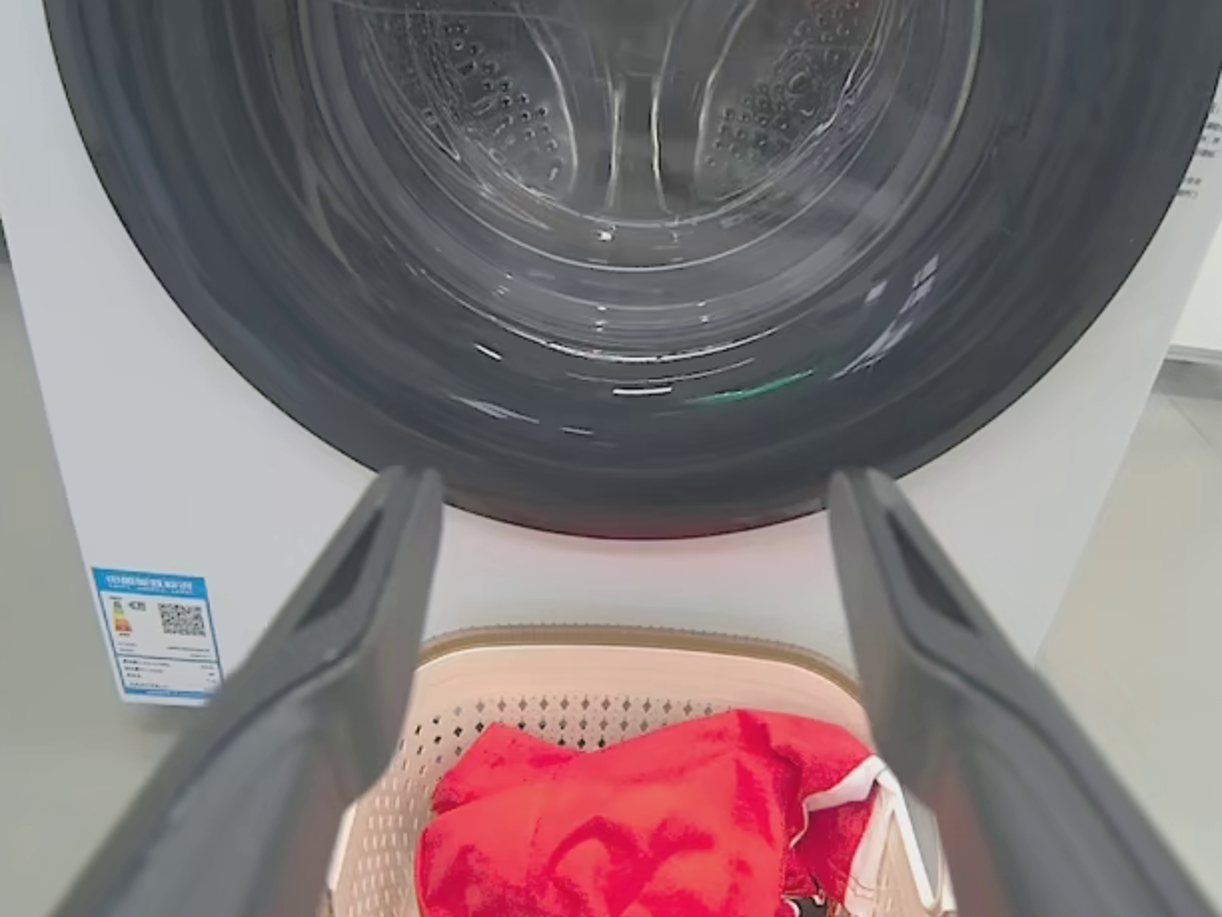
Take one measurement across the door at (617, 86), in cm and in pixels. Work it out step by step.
Real span ≈ 46.5 cm
Opposite edges: (64, 86), (1213, 86)
Span in pixels = 1213 - 64 = 1149 px
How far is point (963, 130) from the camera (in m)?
0.427
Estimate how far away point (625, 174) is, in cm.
47.9
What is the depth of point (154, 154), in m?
0.408
